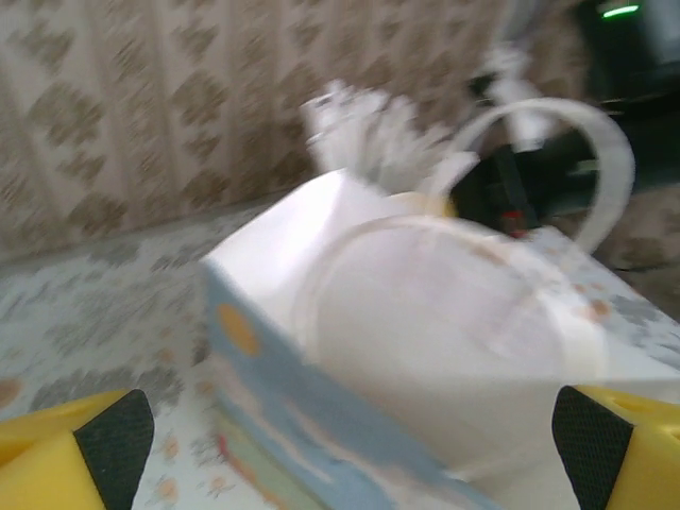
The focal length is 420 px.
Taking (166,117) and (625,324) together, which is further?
(625,324)

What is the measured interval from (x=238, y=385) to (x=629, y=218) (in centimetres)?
71.8

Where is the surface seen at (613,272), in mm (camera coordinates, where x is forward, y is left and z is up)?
(741, -488, -30)

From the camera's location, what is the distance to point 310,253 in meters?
0.262

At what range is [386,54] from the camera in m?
0.622

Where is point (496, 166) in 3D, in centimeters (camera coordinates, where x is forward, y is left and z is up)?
(29.5, -10.9, 6.4)

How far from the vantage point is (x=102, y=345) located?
430 mm

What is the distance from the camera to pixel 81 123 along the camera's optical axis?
1.449ft

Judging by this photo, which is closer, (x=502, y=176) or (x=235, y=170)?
(x=502, y=176)

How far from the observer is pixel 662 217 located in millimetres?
649

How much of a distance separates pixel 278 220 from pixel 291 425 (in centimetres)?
11.0

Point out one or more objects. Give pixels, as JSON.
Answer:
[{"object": "blurred bag", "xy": [425, 319]}]

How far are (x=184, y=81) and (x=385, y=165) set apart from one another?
0.259m

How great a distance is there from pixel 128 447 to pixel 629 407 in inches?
3.97

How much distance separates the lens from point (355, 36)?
570 mm

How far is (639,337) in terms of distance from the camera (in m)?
0.584

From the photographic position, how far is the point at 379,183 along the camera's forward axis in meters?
0.430

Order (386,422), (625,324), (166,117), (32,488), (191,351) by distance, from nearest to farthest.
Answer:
(32,488) → (386,422) → (191,351) → (166,117) → (625,324)
